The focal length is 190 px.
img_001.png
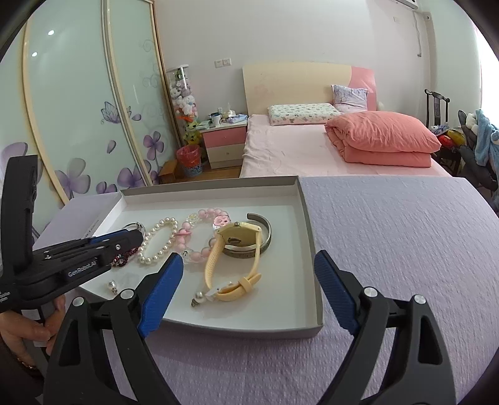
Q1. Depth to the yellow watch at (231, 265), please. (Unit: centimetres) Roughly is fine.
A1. 20 centimetres

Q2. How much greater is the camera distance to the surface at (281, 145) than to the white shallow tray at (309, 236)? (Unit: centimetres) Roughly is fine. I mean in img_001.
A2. 103 centimetres

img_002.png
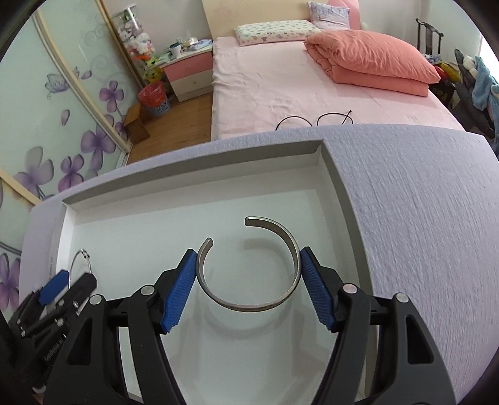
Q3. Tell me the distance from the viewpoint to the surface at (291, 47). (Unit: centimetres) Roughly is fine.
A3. 96 centimetres

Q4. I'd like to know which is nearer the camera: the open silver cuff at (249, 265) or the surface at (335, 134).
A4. The open silver cuff at (249, 265)

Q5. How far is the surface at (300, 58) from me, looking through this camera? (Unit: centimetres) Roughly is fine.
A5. 87 centimetres

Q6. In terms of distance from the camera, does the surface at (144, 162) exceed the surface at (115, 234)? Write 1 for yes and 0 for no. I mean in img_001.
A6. 1

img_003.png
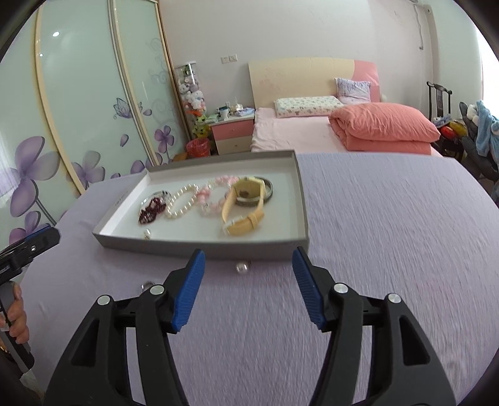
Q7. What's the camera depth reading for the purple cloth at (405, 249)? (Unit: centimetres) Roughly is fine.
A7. 17 centimetres

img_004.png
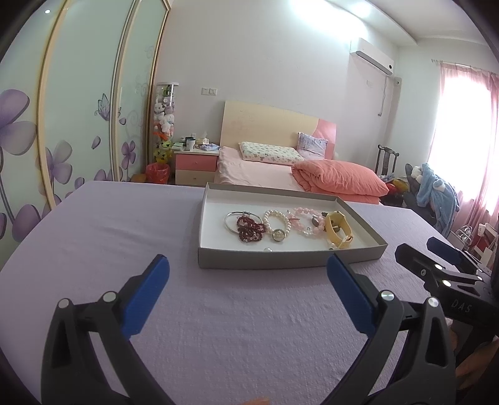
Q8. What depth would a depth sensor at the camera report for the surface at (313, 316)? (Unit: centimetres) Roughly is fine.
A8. 19 centimetres

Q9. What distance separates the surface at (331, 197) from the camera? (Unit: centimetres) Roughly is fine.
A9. 46 centimetres

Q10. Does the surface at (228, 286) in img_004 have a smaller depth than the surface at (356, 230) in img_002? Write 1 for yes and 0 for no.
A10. 0

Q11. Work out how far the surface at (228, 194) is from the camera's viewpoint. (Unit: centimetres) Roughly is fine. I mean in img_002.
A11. 16 centimetres

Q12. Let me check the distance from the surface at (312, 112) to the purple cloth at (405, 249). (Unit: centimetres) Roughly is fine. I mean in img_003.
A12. 164 centimetres

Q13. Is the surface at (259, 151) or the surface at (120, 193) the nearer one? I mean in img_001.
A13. The surface at (120, 193)

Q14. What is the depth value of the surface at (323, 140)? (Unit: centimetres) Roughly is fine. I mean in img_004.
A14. 224 centimetres

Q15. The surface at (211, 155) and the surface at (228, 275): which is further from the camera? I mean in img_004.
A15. The surface at (211, 155)

